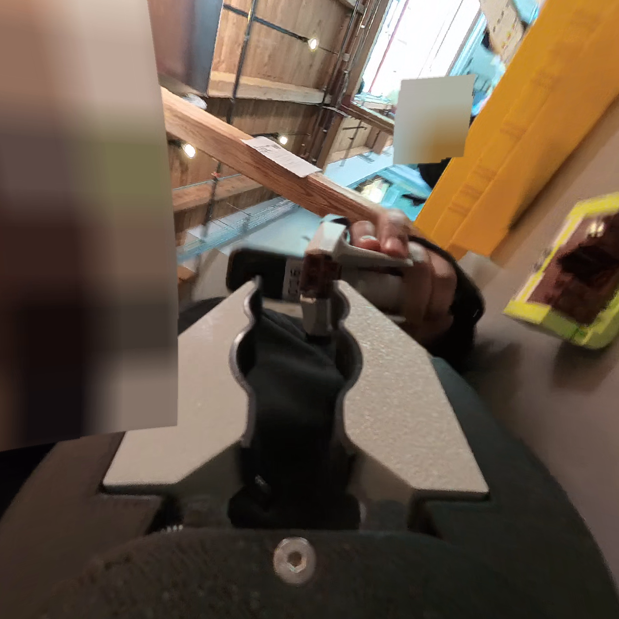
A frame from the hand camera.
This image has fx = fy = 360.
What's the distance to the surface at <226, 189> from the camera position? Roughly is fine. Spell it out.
four hundred forty-three centimetres
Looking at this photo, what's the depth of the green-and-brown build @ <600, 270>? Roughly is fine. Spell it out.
seventeen centimetres
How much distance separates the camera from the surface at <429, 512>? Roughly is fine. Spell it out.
six centimetres
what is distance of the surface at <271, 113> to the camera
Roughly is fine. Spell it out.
four hundred ninety-two centimetres
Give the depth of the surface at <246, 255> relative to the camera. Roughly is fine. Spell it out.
thirty centimetres
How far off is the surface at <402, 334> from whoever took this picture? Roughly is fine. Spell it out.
ten centimetres
